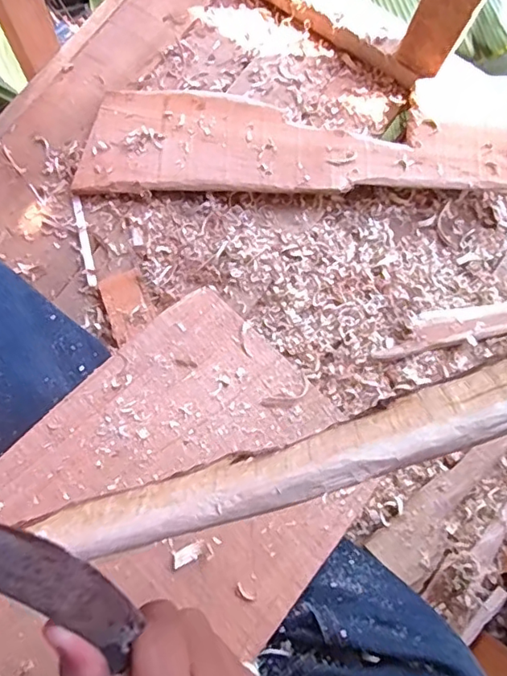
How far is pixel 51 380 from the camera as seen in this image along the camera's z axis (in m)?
0.383

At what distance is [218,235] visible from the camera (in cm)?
59.9

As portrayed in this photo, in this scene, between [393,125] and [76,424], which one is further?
[393,125]

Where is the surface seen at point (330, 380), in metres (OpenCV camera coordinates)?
(0.077, 0.042, 0.571)

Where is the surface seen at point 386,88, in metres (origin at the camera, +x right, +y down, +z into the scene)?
(0.155, -0.292, 0.635)

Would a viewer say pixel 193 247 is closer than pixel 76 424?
No

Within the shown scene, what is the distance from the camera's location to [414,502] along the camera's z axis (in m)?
0.539

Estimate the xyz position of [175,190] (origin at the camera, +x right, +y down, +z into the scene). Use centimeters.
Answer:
(-8.6, -16.3, 59.5)

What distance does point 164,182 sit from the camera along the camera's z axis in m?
0.586

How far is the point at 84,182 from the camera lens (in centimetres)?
58.8

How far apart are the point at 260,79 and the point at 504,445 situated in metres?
0.476

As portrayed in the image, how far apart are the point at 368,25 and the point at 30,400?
0.534 m

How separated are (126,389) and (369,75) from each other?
483mm

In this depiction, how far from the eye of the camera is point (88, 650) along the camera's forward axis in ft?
0.652

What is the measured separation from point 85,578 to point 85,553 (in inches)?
0.41

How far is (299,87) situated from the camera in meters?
0.632

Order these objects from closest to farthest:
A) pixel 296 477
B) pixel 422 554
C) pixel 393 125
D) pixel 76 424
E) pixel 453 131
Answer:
pixel 296 477 → pixel 76 424 → pixel 422 554 → pixel 453 131 → pixel 393 125

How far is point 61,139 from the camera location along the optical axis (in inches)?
24.12

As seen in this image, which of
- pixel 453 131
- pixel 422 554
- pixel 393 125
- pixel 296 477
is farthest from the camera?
pixel 393 125

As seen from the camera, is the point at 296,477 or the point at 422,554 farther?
the point at 422,554

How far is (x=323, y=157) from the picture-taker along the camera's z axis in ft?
1.904

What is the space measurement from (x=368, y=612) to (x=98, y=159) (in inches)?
19.61

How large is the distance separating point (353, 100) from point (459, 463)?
16.23 inches
